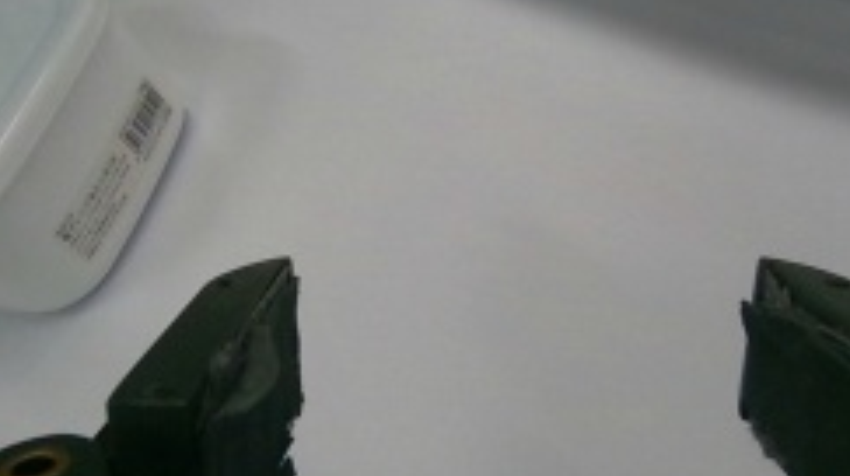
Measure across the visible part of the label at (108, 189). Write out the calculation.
Actual size ≈ 6.4 cm
Endpoints: (72, 251), (160, 100)
Size in pixels = √((160 − 72)² + (251 − 100)²) = 175 px
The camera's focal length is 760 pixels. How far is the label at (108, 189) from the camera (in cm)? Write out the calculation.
Depth = focal length × actual size ÷ size in pixels = 760 × 6.4 ÷ 175 = 27.8 cm
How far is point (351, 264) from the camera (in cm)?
24.2
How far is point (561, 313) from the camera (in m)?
0.210
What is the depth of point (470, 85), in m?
0.263
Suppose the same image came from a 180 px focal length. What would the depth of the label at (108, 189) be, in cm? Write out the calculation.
Depth = focal length × actual size ÷ size in pixels = 180 × 6.4 ÷ 175 = 6.6 cm
